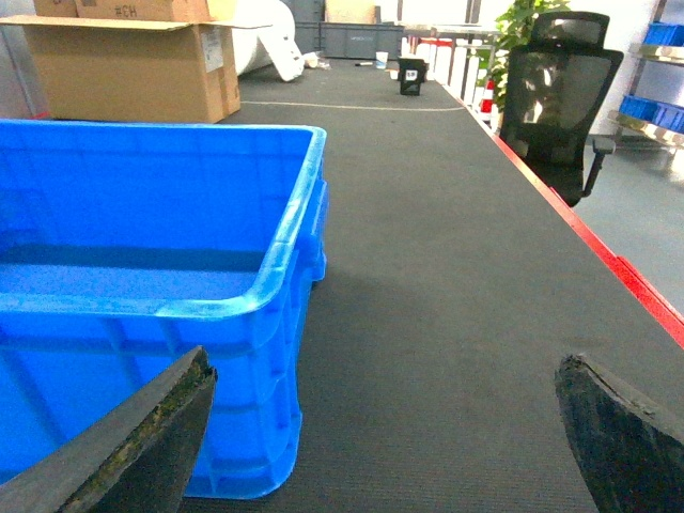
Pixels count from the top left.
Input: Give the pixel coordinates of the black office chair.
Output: (555, 95)
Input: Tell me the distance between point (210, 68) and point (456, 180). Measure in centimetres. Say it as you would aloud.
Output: Seventy-one centimetres
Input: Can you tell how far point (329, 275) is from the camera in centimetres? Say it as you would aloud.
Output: Fifty-three centimetres
